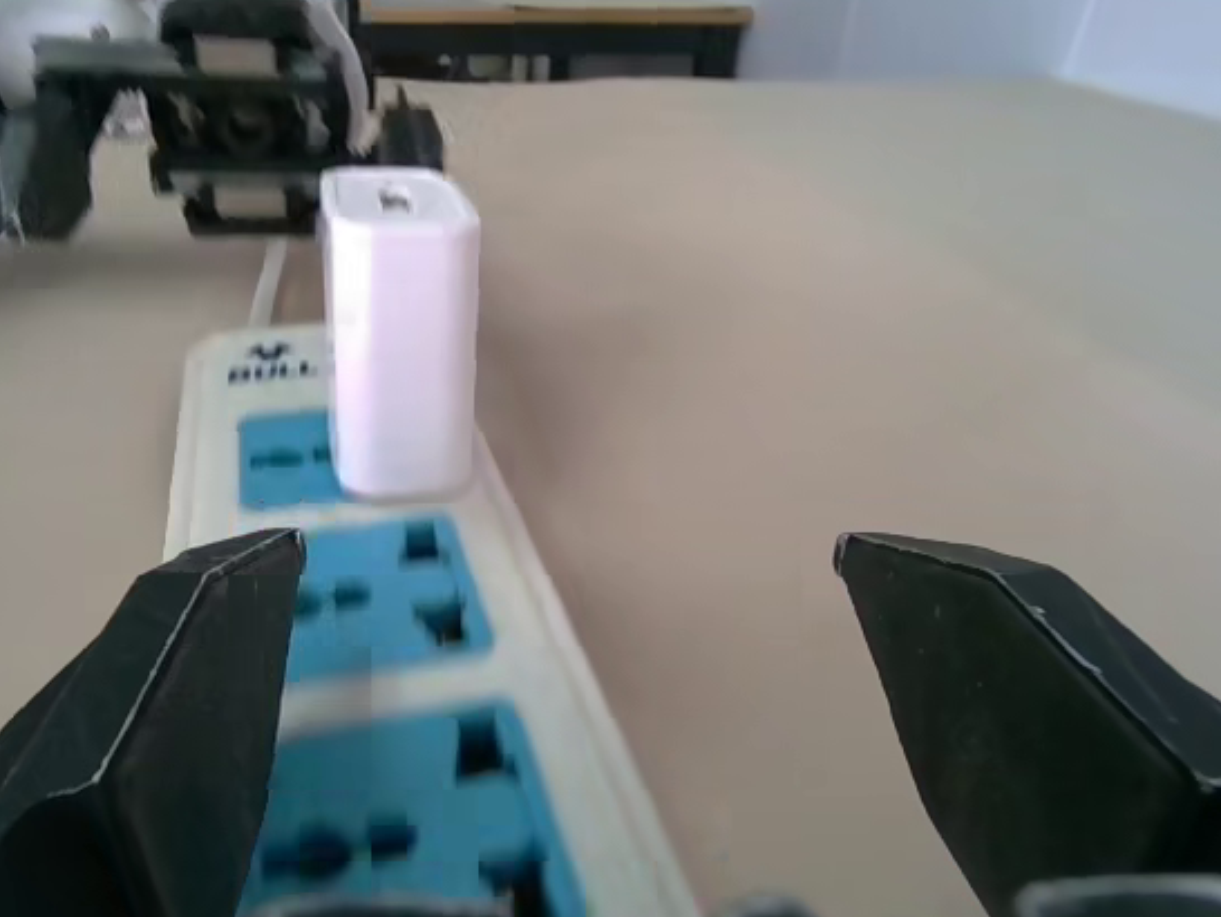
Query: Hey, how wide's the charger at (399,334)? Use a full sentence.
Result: To fit around the charger at (399,334), the fingers should spread 2.5 centimeters.
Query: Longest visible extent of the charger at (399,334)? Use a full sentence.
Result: Physically, the charger at (399,334) is about 6.2 centimeters in length.
